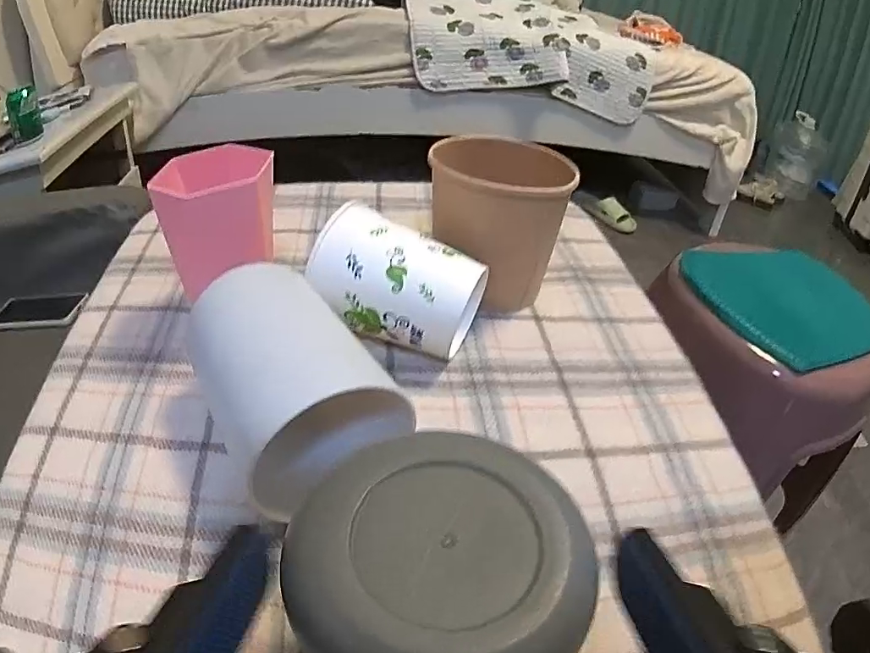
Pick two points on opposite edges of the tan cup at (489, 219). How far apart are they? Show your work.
Physical size: about 7.6 cm
Edge pixels: (431, 198), (555, 244)
Size in the image = sqrt((555 - 431)^2 + (244 - 198)^2) = 132 px
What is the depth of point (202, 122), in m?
1.11
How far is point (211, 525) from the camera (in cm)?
20.0
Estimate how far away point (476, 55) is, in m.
1.09
